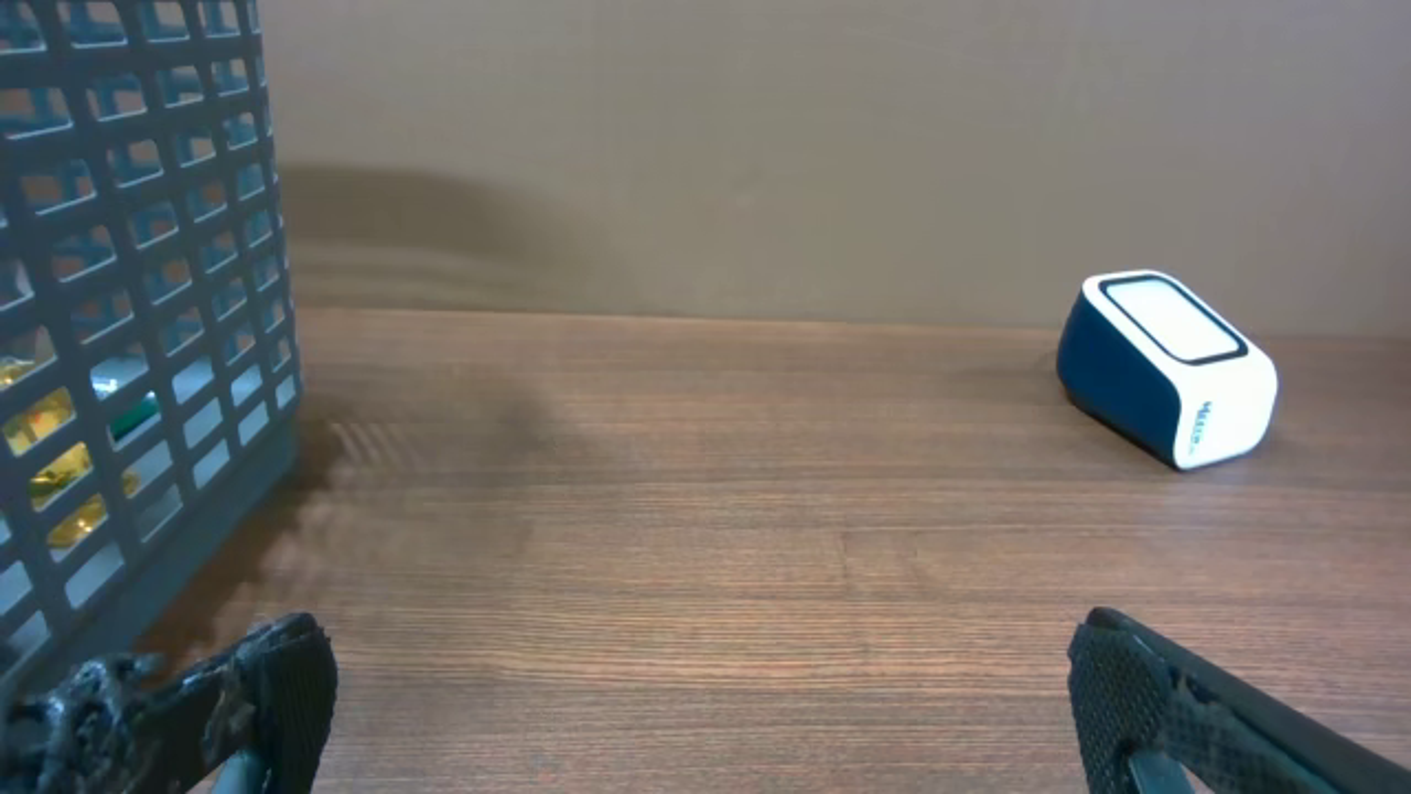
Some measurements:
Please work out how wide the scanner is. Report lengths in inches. About 3.8 inches.
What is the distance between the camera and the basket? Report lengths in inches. About 9.9 inches.
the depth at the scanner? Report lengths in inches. About 17.0 inches.
